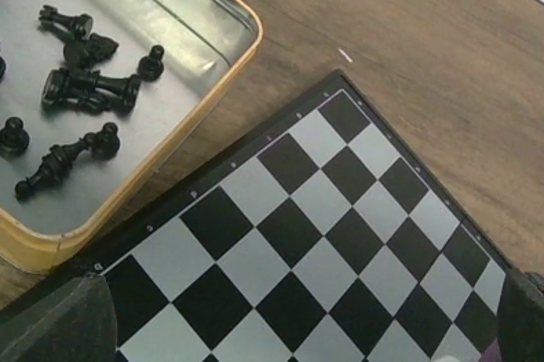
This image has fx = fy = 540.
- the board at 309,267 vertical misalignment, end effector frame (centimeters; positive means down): 14
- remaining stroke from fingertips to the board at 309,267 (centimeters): 17
